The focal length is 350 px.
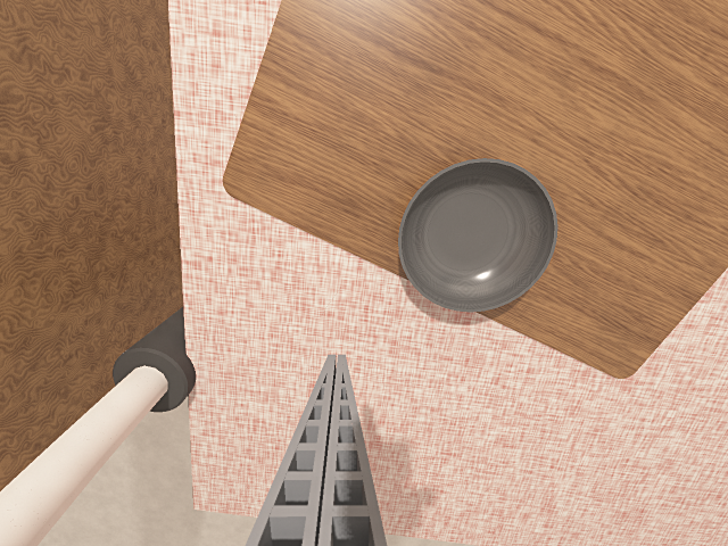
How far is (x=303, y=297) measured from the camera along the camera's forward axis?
38.9cm

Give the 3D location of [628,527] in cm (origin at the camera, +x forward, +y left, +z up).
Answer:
(48.3, -36.4, -35.1)

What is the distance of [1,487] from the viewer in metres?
0.423

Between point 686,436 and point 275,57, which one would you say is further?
point 686,436

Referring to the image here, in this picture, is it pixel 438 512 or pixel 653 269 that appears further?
pixel 438 512

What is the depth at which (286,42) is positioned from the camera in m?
0.309

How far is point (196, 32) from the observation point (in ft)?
1.019

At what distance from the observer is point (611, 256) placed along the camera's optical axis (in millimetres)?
361

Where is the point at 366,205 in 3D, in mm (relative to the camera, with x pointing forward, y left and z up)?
(352, -2, 68)

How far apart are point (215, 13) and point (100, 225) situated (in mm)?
389

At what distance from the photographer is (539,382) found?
414 mm

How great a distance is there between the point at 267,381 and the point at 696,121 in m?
0.513

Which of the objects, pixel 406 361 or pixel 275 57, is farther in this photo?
pixel 406 361

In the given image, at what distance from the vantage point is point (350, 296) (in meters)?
0.387

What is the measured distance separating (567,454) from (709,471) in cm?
18.2

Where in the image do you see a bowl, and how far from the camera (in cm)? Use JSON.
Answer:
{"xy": [478, 234], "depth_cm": 35.4}

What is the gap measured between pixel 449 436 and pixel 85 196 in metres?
0.604

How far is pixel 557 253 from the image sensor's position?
1.187 feet
